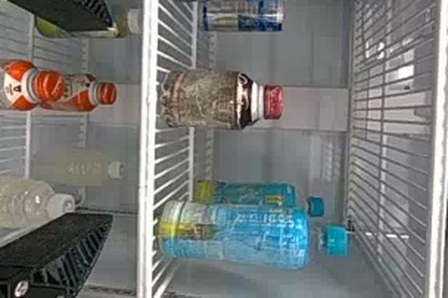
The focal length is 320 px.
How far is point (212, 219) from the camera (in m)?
0.35
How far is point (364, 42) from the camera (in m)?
0.55
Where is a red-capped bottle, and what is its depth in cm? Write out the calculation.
Pixel: (87, 93)
Endpoints: (78, 74), (78, 111)
Size in pixels = 111 - 74 = 37 px
Real size ≈ 6.1 cm
Distance from the camera = focal length * real size / size in pixels = 320 * 6.1 / 37 = 52.8 cm
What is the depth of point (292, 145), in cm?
65.6
